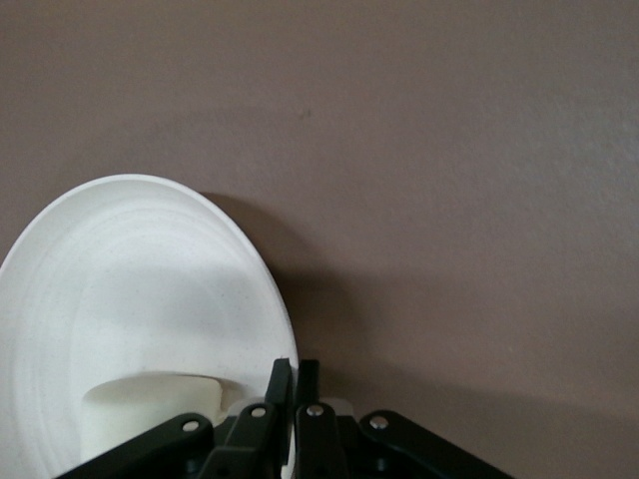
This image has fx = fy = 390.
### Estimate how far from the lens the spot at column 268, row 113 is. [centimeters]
Depth: 19.3 cm.

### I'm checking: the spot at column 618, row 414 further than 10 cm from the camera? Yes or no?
yes

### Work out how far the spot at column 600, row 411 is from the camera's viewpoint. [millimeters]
155 mm or so.

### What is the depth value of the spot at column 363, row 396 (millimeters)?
About 180 mm from the camera.

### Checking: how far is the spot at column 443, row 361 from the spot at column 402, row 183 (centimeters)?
~8.2 cm

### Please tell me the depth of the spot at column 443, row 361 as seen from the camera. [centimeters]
The camera is 17.1 cm from the spot at column 443, row 361.

